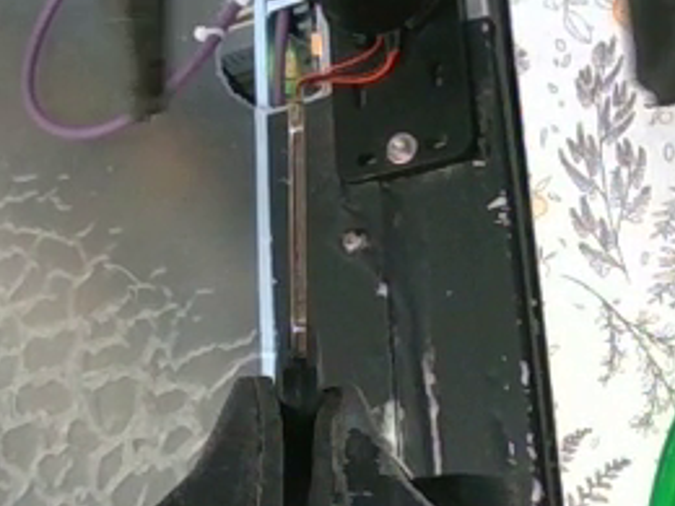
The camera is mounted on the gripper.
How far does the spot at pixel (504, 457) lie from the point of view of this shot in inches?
19 in
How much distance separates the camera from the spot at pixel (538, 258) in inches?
19 in
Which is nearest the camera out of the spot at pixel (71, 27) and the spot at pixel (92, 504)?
The spot at pixel (92, 504)
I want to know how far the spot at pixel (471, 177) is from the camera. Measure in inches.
20 in
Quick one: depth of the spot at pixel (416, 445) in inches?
19 in
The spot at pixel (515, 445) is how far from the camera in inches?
19 in
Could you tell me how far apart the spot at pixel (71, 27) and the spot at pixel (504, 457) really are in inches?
15 in
